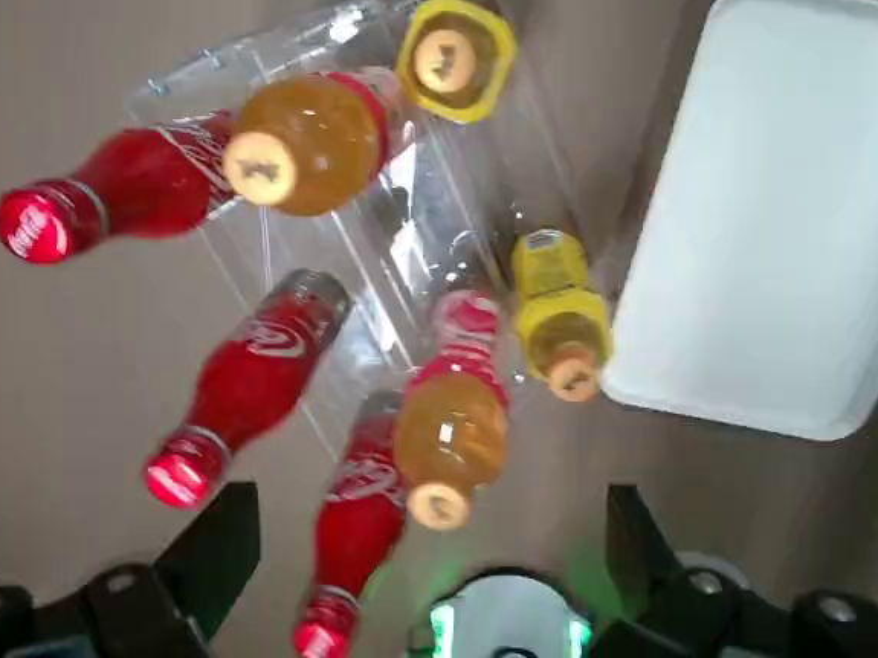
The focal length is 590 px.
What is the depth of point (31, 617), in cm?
9.5
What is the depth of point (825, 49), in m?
0.460
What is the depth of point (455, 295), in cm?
46.5
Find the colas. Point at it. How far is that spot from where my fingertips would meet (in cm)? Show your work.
Where the fingertips would meet: at (437, 492), depth: about 15.6 cm
Colas: at (237, 391), depth: about 28.3 cm
Forward = object depth - fingertip depth = 28.3 - 15.6 = 12.7 cm
Right of the fingertips: about -10.3 cm
Down from the fingertips: about -0.7 cm
Total distance = sqrt(forward^2 + right^2 + down^2) = sqrt(12.7^2 + (-10.3)^2 + (-0.7)^2) = 16.4 cm
